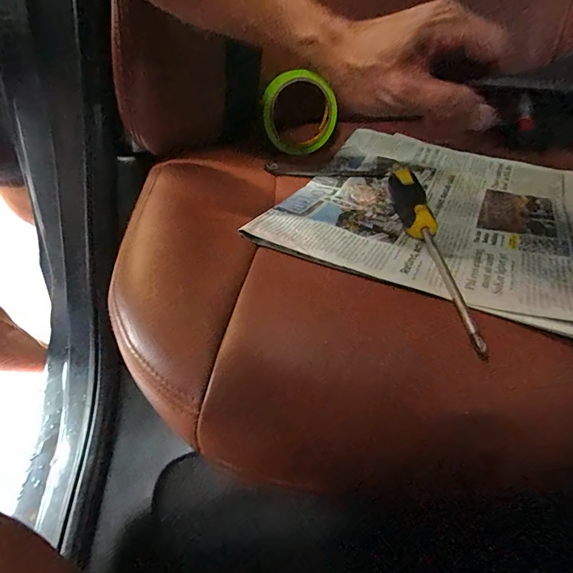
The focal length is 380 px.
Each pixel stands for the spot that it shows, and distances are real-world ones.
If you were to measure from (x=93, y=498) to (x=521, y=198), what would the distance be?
55.7cm

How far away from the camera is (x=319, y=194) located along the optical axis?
0.42 m

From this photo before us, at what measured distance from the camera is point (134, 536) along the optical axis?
0.38 m

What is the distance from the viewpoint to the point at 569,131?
0.31 m

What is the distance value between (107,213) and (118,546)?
35.7 cm

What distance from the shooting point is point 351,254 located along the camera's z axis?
314 millimetres

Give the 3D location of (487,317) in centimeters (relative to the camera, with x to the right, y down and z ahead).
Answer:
(13.4, 2.0, 25.9)

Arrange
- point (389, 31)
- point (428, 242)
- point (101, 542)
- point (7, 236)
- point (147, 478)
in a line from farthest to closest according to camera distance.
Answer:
point (7, 236)
point (147, 478)
point (101, 542)
point (428, 242)
point (389, 31)

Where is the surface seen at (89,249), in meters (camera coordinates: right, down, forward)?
(-0.234, -0.044, 0.450)

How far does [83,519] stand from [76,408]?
13.2 centimetres

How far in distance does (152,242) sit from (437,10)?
10.60 inches

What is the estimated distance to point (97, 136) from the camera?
43.1 cm

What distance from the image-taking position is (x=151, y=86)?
42.8 cm

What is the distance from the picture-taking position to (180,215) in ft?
1.17

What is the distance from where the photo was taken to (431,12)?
9.94 inches

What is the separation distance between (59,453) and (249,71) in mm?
511

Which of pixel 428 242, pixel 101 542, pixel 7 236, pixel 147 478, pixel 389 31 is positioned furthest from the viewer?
pixel 7 236

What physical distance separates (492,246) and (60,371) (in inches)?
20.34

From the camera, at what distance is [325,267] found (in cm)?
30.8

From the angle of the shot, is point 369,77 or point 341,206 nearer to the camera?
point 369,77

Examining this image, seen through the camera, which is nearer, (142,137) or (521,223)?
(521,223)

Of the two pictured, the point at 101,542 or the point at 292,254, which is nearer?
the point at 292,254

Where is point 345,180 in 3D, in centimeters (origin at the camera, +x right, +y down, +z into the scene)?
(6.9, -12.4, 45.1)
